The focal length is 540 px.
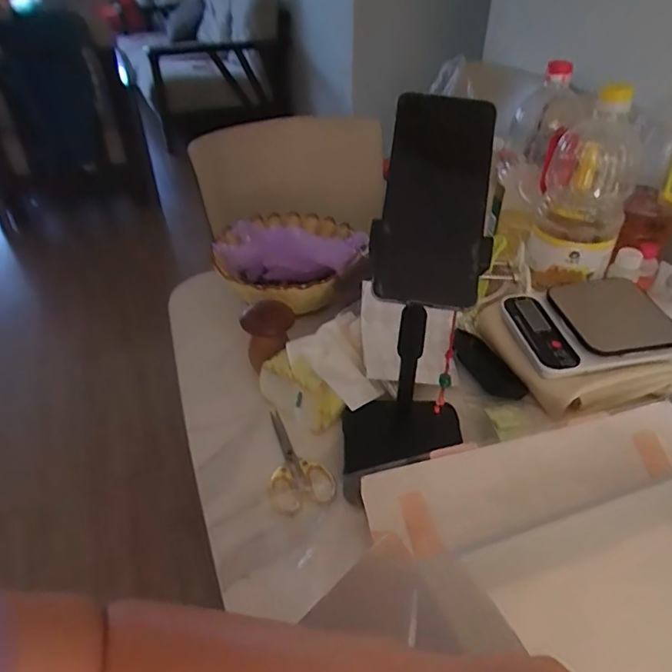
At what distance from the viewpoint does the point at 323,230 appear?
0.790m

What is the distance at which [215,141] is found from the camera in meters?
1.172

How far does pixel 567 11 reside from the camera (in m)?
1.427

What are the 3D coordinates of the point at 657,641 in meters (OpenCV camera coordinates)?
(0.283, 0.270, 0.476)

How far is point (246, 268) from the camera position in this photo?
73.7 centimetres

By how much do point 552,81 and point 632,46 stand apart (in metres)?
1.055

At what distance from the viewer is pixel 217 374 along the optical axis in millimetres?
639

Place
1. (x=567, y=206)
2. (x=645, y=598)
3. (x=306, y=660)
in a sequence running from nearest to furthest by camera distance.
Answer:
1. (x=306, y=660)
2. (x=645, y=598)
3. (x=567, y=206)

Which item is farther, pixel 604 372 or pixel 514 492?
pixel 604 372

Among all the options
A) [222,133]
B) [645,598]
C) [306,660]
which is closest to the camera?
[306,660]

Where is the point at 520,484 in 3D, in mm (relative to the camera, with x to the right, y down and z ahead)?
(168, 135, 490)

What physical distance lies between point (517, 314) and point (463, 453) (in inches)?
8.48

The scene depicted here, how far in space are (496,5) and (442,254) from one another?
1.319 metres

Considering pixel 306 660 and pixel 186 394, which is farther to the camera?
pixel 186 394

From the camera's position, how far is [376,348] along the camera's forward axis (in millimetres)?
600

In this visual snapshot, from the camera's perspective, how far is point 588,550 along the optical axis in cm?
44.8

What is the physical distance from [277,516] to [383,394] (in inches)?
6.95

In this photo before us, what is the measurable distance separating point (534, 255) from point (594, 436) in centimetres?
29.0

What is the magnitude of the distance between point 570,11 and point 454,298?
142.9 cm

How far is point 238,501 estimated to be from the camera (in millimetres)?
515

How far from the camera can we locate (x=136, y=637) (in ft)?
1.097

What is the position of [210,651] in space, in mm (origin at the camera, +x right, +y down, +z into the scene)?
(-74, 186, 318)

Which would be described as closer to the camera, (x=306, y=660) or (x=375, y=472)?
(x=306, y=660)
